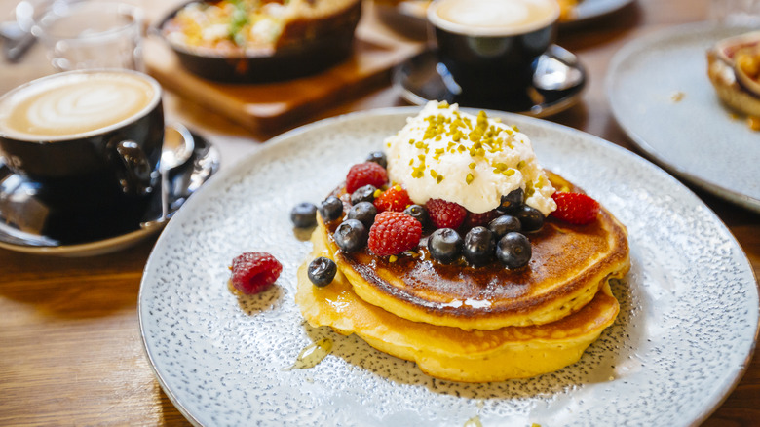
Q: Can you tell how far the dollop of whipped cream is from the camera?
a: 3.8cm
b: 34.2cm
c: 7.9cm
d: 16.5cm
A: b
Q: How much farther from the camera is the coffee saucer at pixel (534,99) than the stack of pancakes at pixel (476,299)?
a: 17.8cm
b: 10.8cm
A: a
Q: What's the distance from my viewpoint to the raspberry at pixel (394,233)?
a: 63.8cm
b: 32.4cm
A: b
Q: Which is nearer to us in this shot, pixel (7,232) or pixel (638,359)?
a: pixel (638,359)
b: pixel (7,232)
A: a
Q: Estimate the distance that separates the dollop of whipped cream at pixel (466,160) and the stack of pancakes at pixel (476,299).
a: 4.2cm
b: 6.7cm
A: b
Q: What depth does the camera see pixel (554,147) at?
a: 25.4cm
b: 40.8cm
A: b
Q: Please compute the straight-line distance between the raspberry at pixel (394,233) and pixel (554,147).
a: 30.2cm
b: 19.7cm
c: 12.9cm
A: c
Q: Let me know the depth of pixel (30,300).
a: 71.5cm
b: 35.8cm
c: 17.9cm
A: b
